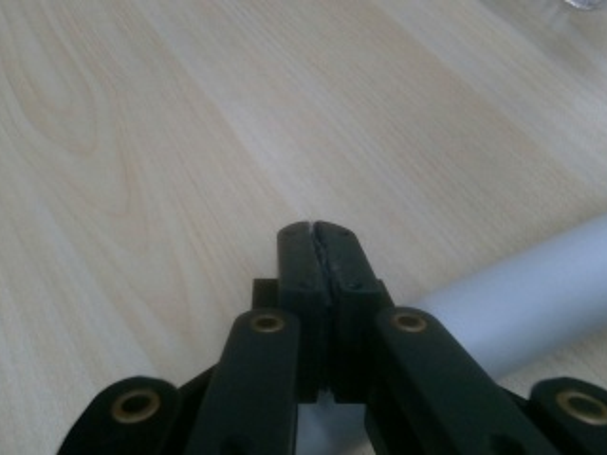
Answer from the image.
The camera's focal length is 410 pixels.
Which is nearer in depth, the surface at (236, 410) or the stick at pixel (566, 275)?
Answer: Comparing the surface at (236, 410) with the stick at pixel (566, 275), the nearer to the camera is the surface at (236, 410).
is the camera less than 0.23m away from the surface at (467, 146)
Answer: yes
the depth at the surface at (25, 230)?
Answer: From the viewpoint of this photo, the surface at (25, 230) is 13cm away.
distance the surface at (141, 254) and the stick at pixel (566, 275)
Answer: The distance separating the surface at (141, 254) and the stick at pixel (566, 275) is roughly 12cm.
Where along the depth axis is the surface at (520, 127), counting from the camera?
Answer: The z-distance from the camera to the surface at (520, 127) is 15cm.
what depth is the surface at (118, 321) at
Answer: Looking through the camera, the surface at (118, 321) is about 12cm away.
